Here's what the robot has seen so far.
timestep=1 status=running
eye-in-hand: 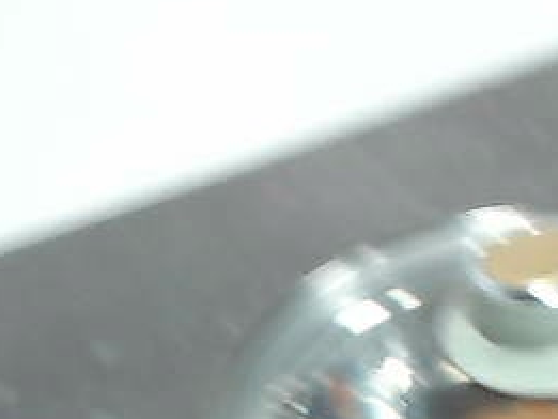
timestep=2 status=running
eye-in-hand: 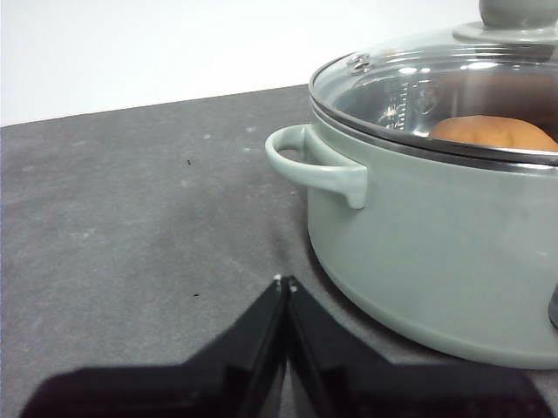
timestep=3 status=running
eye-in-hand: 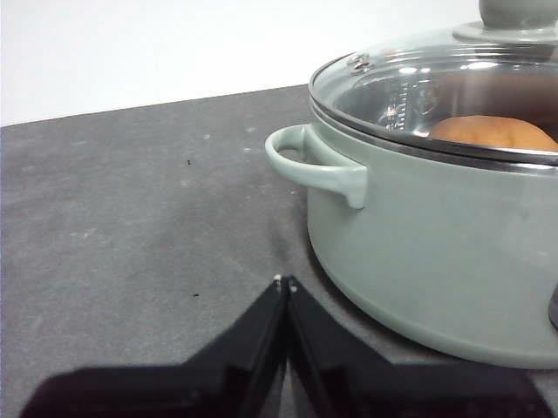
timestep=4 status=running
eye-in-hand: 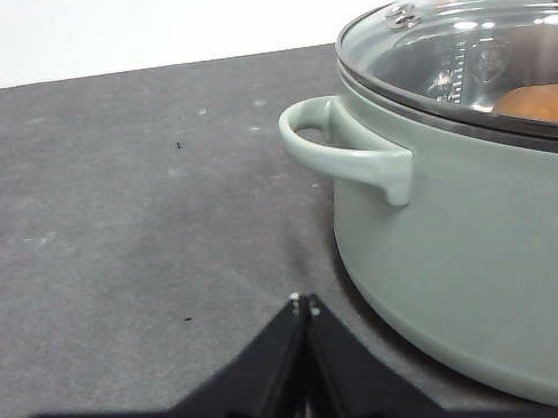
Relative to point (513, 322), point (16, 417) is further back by 6.6 centimetres.
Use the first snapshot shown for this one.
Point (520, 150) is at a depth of 76.9 centimetres.
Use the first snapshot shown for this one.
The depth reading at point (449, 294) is 41.8 centimetres.
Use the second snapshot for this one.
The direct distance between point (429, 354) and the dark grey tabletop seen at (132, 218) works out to 30.1 centimetres.
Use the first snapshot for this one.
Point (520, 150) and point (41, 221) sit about 38.6 centimetres from each other.
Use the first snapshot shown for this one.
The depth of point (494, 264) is 30.2 centimetres.
